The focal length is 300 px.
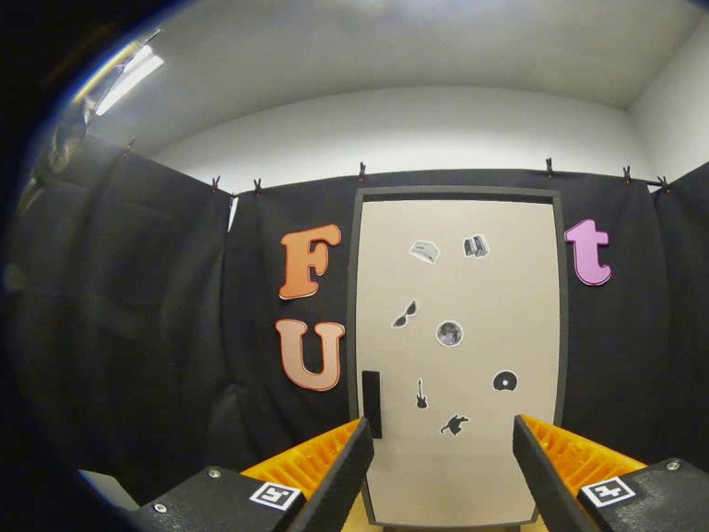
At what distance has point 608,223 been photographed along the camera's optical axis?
33.05 inches

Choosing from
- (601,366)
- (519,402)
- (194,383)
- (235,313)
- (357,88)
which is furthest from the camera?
(357,88)

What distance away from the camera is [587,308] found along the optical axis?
0.797 meters

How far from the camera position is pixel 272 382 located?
1.102 m

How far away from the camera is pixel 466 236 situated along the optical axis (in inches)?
18.37

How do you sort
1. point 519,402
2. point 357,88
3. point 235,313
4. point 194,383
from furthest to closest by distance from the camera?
1. point 357,88
2. point 235,313
3. point 194,383
4. point 519,402

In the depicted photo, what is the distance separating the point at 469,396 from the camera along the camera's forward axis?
40.4cm

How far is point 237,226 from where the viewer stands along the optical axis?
1.365 m

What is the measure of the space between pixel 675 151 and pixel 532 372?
6.046 ft

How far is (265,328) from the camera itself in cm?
116.3

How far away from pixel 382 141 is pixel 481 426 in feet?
5.974

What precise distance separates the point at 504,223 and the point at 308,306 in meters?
0.830

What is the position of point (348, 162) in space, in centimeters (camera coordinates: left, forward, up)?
(6.8, 177.8, 72.6)

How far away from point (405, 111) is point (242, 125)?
141.9cm

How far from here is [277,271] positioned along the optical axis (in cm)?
121.7

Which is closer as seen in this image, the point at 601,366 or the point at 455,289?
the point at 455,289

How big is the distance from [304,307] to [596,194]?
1.256 m

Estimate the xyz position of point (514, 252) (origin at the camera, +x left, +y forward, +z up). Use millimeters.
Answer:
(-253, 434, 30)

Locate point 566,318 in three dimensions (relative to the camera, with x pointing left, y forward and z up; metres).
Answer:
(-0.326, 0.379, -0.090)

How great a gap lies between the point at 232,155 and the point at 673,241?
109.22 inches

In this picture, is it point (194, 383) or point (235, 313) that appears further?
point (235, 313)

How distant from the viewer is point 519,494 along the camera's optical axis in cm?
32.5

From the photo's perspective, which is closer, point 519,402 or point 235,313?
point 519,402
